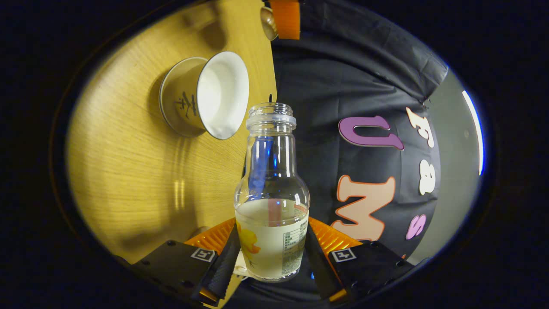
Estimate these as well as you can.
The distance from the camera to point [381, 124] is 56.2 centimeters.
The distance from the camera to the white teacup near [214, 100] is 14.9 centimeters.
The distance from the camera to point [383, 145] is 49.2 centimeters.
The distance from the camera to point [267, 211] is 8.7 centimeters.
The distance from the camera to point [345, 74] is 58.6 centimeters.
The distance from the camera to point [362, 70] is 53.9 centimeters.
